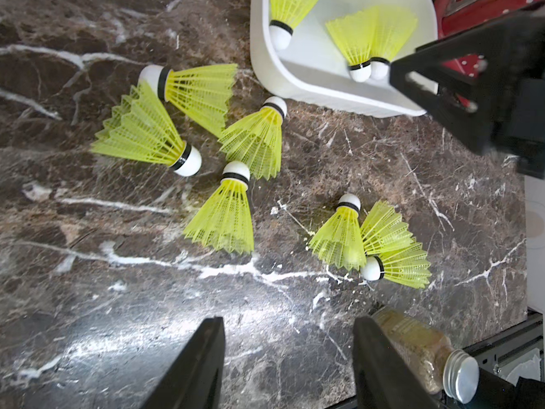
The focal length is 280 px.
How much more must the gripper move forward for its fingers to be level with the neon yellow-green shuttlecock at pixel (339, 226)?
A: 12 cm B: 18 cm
B
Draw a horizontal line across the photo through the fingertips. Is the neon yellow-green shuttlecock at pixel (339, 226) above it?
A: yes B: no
A
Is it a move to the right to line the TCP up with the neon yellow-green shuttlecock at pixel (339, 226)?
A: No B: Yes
B
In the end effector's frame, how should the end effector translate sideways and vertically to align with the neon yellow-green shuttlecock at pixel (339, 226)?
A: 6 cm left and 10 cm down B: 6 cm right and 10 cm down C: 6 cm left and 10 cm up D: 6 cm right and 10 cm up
B
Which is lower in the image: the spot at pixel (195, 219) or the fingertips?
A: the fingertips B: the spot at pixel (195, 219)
A
